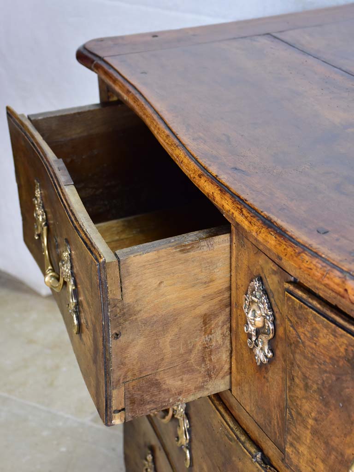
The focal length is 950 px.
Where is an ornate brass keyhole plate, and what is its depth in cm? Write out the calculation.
Position in the image: (258, 320)
Edges: (255, 279), (262, 362)
Size in the image = √((262 − 255)² + (362 − 279)²) = 83 px
Actual size ≈ 8.6 cm
Depth = focal length × actual size ÷ size in the image = 950 × 8.6 ÷ 83 = 98.4 cm
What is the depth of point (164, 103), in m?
1.134
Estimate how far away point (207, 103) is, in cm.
113.3
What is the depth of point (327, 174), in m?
0.958
